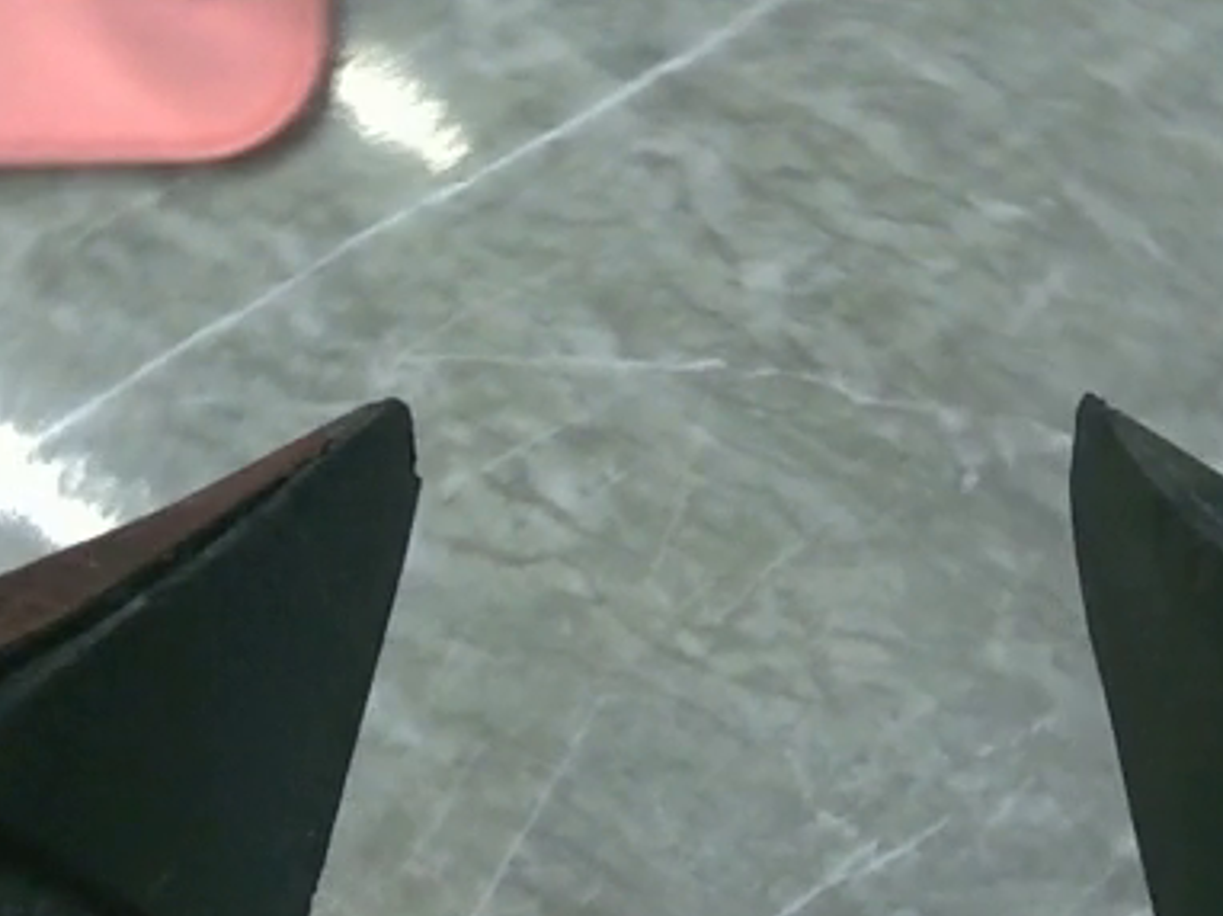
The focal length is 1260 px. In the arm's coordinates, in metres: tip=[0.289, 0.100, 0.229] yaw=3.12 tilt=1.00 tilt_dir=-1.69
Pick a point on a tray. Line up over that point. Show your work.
Tray: at (260, 68)
Spot straight below the gripper: (648, 428)
Gap right in the image ≈ -0.112 m
Gap up in the image ≈ 0.100 m
Image right, in the arm's axes = (cos(yaw), sin(yaw)) = (cos(3.12), sin(3.12)) = (-1.000, 0.022)
Image up, in the arm's axes = (-sin(yaw), cos(yaw)) = (-0.022, -1.000)
Move = gap right * image right + gap up * image up = -0.112 * (-1.000, 0.022) + 0.100 * (-0.022, -1.000) = (0.110, -0.102) m
New position = tip + move = (0.289, 0.100) + (0.110, -0.102) = (0.399, -0.002) m
Distance to move = sqrt(0.110^2 + (-0.102)^2) = 0.150 m
Lined up before moving (within 0.02 m)? 0.150 >= 0.02, so no
